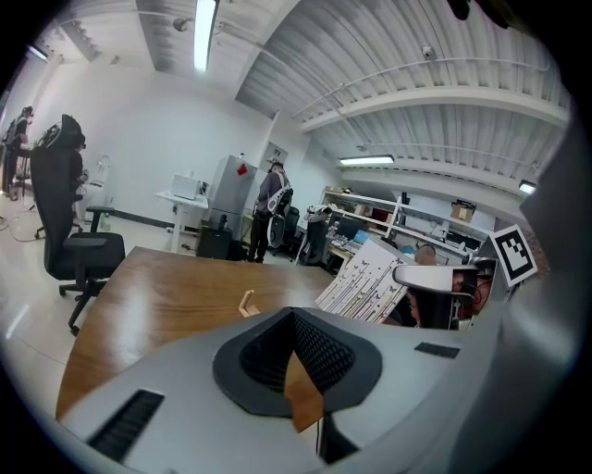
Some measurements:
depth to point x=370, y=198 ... 2.68 meters
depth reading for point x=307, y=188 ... 3.50 meters
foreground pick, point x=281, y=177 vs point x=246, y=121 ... Point x=281, y=177
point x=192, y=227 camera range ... 2.22 meters
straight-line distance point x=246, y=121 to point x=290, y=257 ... 3.05 meters
